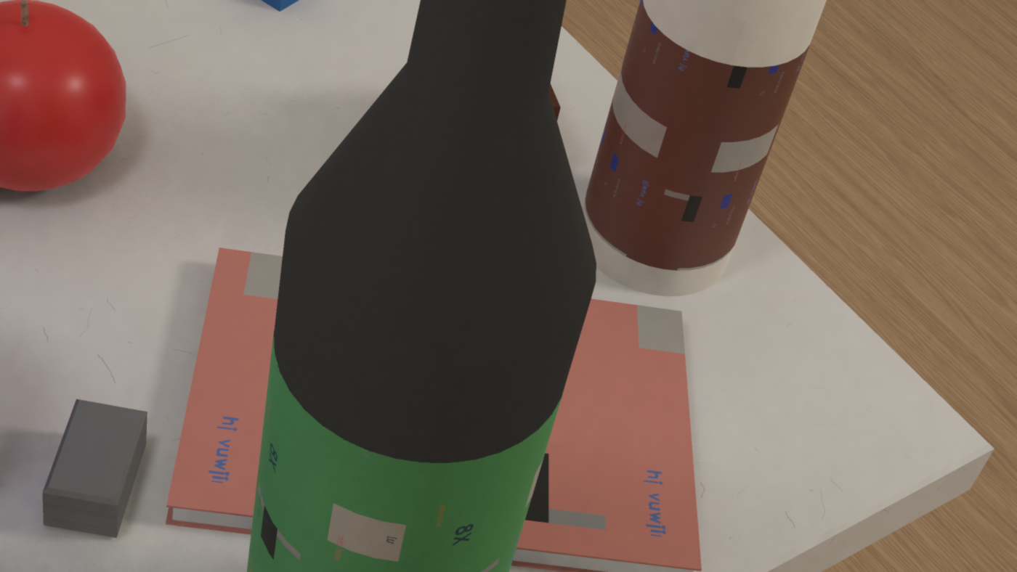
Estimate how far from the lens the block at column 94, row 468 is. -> 544 mm.
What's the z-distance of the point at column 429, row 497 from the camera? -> 413 mm.
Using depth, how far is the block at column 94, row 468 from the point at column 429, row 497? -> 174 mm.
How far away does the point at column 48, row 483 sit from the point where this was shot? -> 537 mm.
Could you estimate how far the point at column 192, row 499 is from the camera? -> 554 mm.
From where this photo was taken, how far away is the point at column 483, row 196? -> 364 mm.
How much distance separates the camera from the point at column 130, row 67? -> 720 mm.
